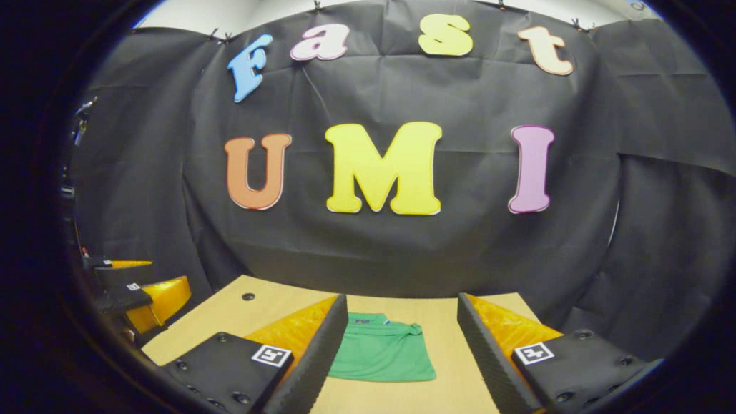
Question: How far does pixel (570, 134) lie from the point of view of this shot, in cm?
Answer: 50.5cm

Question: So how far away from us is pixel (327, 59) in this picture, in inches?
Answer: 26.4in

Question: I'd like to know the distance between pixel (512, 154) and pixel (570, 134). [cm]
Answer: 26.4cm

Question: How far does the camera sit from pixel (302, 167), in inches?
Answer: 29.2in

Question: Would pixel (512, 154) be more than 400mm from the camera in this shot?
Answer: yes

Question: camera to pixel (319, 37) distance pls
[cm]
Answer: 67.1cm

